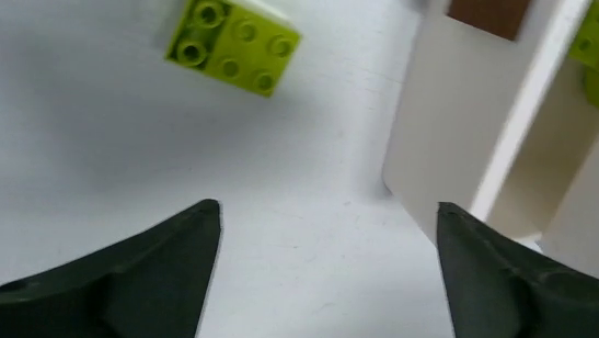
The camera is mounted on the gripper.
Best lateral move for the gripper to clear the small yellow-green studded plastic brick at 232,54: right.
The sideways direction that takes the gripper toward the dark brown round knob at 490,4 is right.
